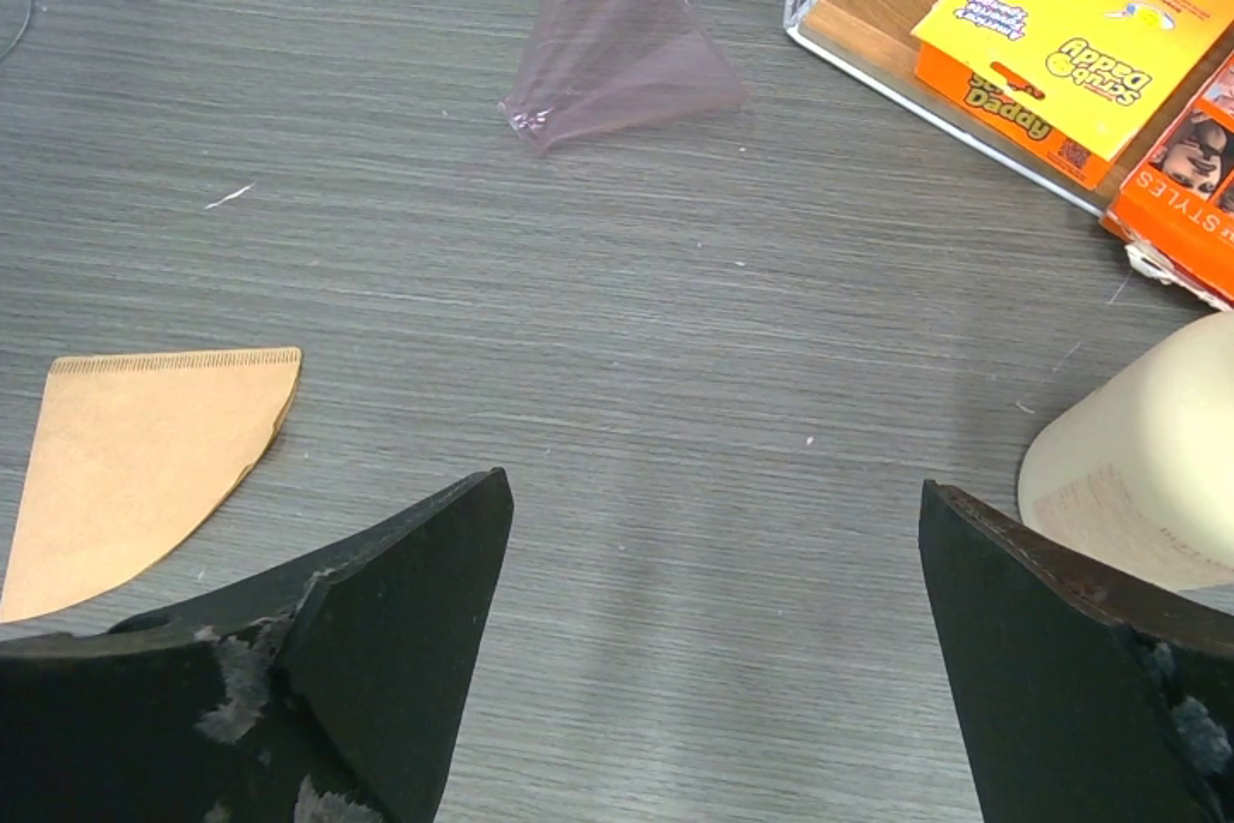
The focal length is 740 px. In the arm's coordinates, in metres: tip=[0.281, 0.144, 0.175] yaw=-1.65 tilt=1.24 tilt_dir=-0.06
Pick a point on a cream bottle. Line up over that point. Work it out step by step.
Cream bottle: at (1231, 470)
Spot straight below the gripper: (735, 594)
Gap right in the image ≈ 0.136 m
Gap up in the image ≈ 0.019 m
Image right, in the arm's axes = (cos(yaw), sin(yaw)) = (cos(-1.65), sin(-1.65)) = (-0.079, -0.997)
Image up, in the arm's axes = (-sin(yaw), cos(yaw)) = (0.997, -0.079)
Move = gap right · image right + gap up · image up = 0.136 · (-0.079, -0.997) + 0.019 · (0.997, -0.079) = (0.008, -0.137) m
Goal = tip + move = (0.281, 0.144) + (0.008, -0.137) = (0.289, 0.007) m
Length of the move = √(0.008² + (-0.137)²) = 0.137 m
Lined up already (within 0.02 m)? 0.137 ≥ 0.02, so no
